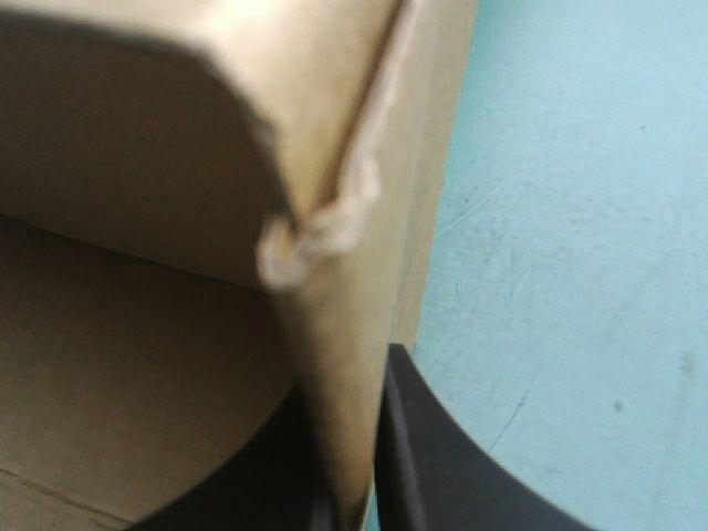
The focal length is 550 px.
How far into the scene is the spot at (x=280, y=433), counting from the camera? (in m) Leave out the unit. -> 0.083
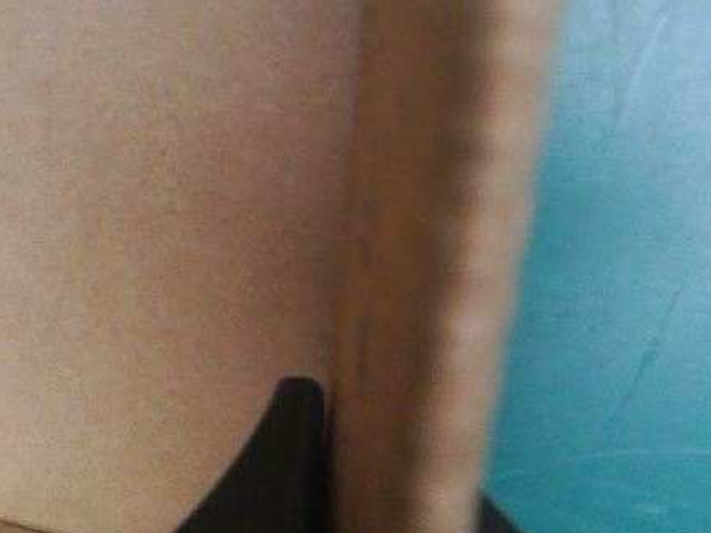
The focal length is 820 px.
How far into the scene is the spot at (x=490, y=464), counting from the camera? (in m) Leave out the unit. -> 0.183
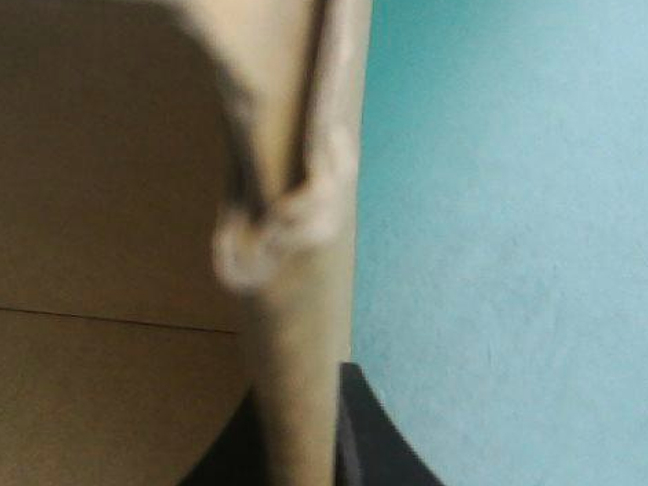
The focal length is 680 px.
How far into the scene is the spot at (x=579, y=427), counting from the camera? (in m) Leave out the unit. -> 0.277
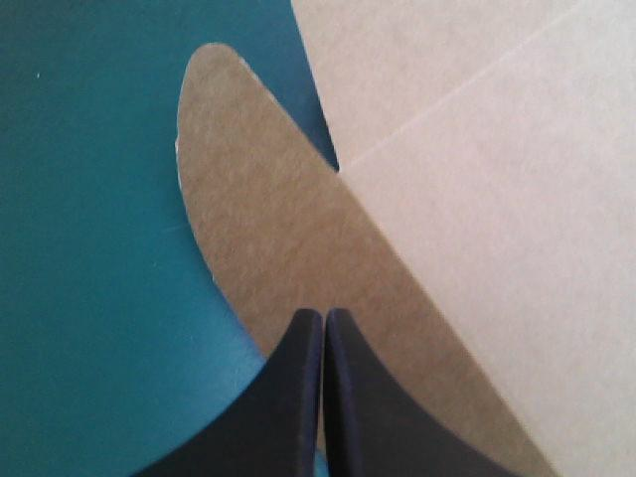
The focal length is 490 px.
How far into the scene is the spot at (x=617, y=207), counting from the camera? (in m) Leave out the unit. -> 0.261
